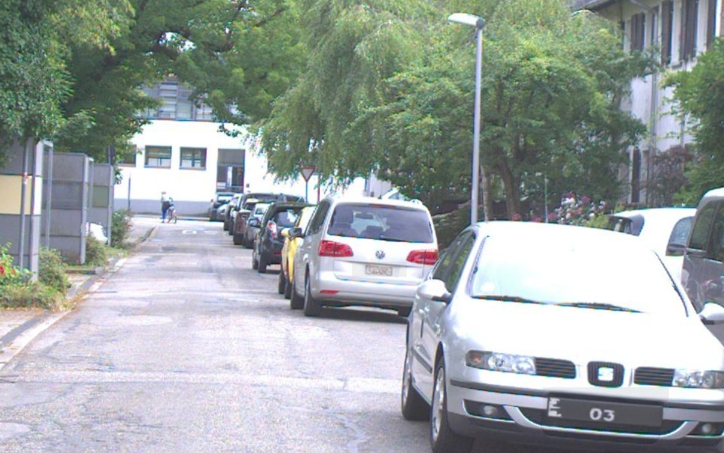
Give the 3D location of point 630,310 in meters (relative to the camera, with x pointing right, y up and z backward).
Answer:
(1.62, -0.50, -15.67)

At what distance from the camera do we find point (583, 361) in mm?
14718

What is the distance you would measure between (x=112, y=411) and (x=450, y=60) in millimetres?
33188

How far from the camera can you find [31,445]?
15.5 meters

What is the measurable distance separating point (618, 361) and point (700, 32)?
3464 centimetres

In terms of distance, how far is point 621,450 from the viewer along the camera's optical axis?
1472 centimetres

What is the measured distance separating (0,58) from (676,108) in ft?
64.4

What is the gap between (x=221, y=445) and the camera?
15.5 m

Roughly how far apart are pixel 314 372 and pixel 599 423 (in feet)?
25.2

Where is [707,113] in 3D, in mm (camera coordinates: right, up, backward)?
(5478, 1769, -41333)

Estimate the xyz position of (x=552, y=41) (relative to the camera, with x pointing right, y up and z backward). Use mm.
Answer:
(3269, 3138, -44520)

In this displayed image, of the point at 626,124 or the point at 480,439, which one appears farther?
the point at 626,124

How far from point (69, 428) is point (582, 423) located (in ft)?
11.9

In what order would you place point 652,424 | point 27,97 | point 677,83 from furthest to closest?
point 677,83 > point 27,97 > point 652,424

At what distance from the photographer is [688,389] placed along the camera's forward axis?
14734mm

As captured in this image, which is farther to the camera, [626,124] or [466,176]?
[466,176]

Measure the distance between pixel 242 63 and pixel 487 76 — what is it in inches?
1139

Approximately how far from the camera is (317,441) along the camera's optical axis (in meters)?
15.9

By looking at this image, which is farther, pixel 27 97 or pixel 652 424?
pixel 27 97

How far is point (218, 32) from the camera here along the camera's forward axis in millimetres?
72139

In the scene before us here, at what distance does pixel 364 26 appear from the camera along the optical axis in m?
50.8

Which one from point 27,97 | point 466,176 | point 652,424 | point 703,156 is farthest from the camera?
point 466,176

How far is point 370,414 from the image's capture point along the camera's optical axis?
18.1m
